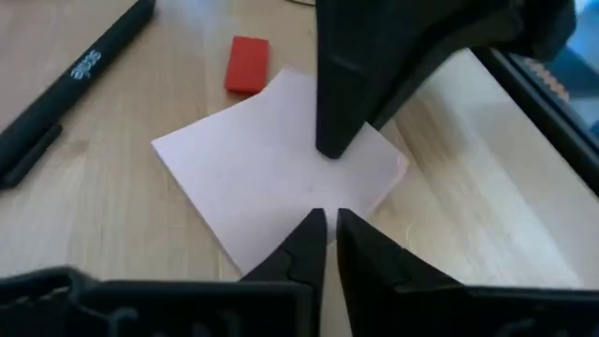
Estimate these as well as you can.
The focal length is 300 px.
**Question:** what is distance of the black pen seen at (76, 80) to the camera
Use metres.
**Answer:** ~0.138 m

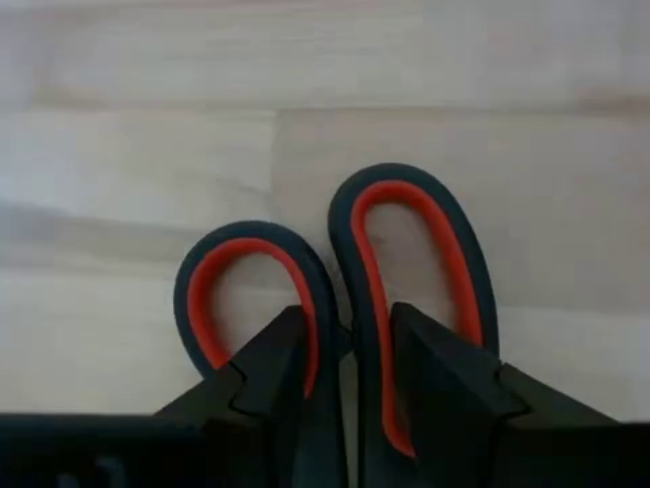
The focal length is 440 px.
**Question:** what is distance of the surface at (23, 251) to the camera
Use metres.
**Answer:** ~0.107 m

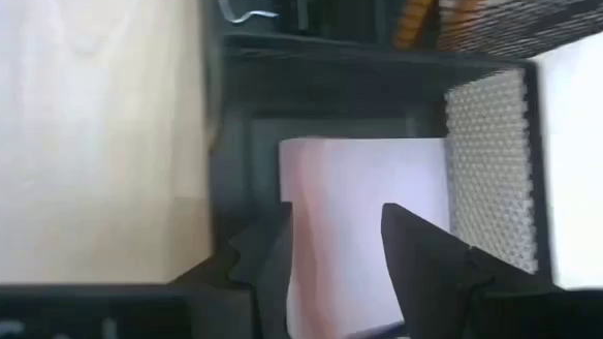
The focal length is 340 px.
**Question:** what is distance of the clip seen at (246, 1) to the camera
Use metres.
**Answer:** ~0.136 m

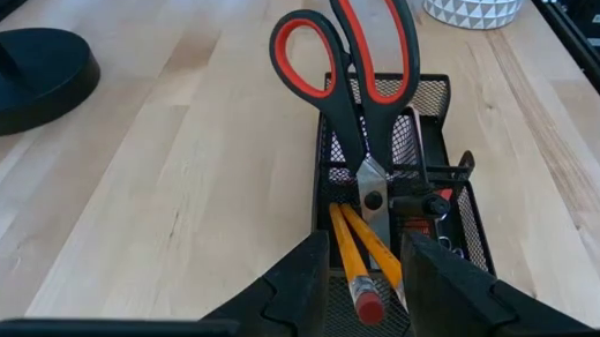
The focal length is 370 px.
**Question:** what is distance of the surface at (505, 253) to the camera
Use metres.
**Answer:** ~0.257 m

